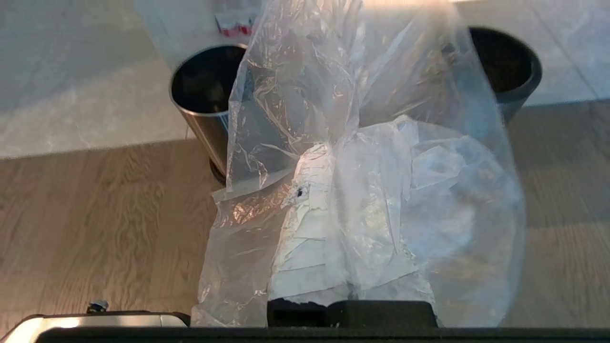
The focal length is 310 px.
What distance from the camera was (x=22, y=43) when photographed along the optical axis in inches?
47.51

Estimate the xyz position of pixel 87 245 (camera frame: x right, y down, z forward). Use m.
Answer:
(-0.550, 0.178, 0.776)

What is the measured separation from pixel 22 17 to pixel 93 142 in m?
0.86

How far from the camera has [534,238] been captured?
732 millimetres

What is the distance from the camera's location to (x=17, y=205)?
845 millimetres

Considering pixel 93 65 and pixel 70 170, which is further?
pixel 93 65

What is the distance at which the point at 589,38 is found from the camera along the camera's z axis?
3.428ft

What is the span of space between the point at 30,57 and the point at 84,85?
318mm

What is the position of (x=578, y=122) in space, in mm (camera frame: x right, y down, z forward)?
(803, -154, 889)

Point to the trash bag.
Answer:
(361, 157)

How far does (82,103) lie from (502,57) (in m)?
1.22

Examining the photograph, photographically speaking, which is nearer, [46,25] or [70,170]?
[70,170]

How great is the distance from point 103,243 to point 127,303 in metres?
0.17

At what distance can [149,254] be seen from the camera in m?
0.75

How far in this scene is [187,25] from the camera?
714 millimetres

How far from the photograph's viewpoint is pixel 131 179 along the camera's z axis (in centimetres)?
86.2

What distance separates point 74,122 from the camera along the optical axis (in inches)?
38.65

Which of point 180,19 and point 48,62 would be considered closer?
point 180,19
